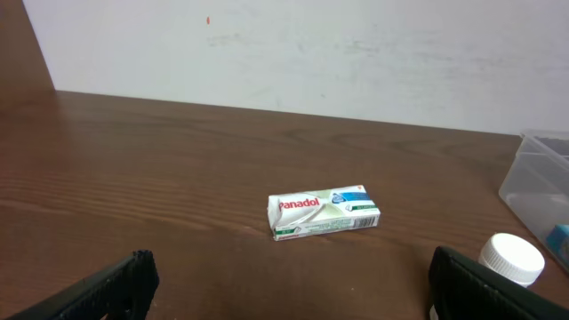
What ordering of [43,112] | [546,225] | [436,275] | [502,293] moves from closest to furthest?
1. [502,293]
2. [436,275]
3. [546,225]
4. [43,112]

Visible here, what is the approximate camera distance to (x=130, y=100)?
0.615 m

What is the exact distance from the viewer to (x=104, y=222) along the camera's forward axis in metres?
0.322

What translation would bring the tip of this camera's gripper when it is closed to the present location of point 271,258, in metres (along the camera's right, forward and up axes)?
(-0.015, 0.201, -0.067)

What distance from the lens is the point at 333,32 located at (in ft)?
1.703

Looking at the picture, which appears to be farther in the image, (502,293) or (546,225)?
(546,225)

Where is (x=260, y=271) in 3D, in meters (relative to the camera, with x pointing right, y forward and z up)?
(-0.026, 0.282, -0.109)

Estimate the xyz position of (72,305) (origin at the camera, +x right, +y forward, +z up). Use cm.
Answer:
(-4.6, 6.1, -3.1)

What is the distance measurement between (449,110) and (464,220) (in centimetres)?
29.4

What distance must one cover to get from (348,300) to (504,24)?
528 mm

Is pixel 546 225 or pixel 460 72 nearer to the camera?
pixel 546 225

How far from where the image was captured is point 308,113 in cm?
61.0

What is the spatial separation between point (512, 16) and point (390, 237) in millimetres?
446

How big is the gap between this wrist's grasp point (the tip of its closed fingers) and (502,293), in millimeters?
59

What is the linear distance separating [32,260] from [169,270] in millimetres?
131

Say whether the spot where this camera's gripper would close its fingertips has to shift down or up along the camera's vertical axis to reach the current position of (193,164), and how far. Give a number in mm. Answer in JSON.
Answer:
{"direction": "up", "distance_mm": 27}

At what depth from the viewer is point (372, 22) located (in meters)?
0.505

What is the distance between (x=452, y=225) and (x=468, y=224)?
2.4 centimetres

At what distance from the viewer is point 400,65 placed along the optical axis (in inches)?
21.19

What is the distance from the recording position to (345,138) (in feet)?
1.749

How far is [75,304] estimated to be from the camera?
6.1 centimetres

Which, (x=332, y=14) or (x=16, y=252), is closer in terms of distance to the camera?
(x=16, y=252)

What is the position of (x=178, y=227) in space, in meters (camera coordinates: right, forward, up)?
(-0.122, 0.324, -0.075)

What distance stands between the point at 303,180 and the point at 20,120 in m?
0.521

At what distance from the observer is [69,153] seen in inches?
17.10

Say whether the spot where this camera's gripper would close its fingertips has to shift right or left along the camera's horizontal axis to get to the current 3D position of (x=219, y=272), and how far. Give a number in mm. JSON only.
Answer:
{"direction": "left", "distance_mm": 65}

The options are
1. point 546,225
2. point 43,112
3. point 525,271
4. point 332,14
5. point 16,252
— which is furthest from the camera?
point 43,112
